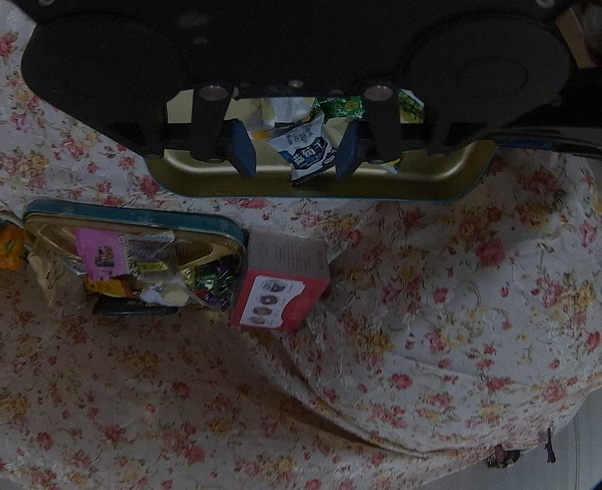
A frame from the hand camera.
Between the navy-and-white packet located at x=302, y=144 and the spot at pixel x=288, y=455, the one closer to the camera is the navy-and-white packet located at x=302, y=144.
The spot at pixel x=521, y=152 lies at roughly 18.3cm from the camera.
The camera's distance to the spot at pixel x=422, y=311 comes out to 24.6cm.
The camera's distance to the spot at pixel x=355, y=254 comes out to 37.0cm.
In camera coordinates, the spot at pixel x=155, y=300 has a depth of 35.5cm.
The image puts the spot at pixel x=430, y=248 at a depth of 25.2cm.
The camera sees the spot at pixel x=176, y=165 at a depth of 23.7cm.
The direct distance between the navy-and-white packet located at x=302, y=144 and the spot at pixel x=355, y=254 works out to 20.0cm.
